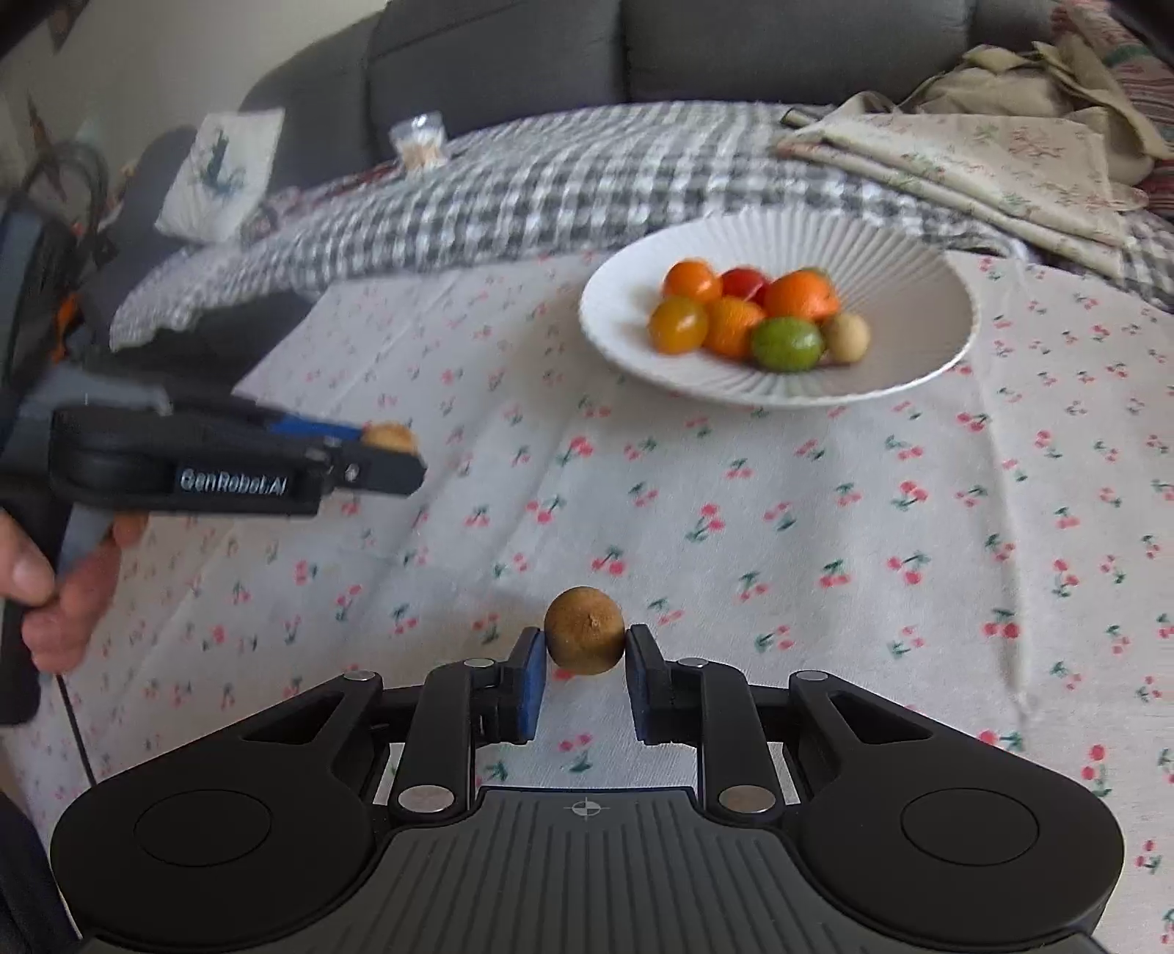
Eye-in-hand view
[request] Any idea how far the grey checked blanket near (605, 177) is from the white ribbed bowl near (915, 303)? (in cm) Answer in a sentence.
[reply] The distance separating the grey checked blanket near (605, 177) and the white ribbed bowl near (915, 303) is roughly 29.2 cm.
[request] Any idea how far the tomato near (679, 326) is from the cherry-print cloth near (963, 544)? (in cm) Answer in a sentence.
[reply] The distance separating the tomato near (679, 326) and the cherry-print cloth near (963, 544) is roughly 16.2 cm.
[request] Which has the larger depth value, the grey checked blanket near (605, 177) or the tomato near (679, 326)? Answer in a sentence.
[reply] Of the grey checked blanket near (605, 177) and the tomato near (679, 326), the one farther from the camera is the grey checked blanket.
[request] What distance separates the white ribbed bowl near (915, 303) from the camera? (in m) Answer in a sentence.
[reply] Measured from the camera, the white ribbed bowl near (915, 303) is 0.247 m away.
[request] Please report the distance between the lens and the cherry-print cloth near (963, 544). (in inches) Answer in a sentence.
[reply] Measured from the camera, the cherry-print cloth near (963, 544) is 7.1 in away.
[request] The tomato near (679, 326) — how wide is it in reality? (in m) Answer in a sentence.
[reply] A grasp on the tomato near (679, 326) requires a jaw opening of about 0.030 m.
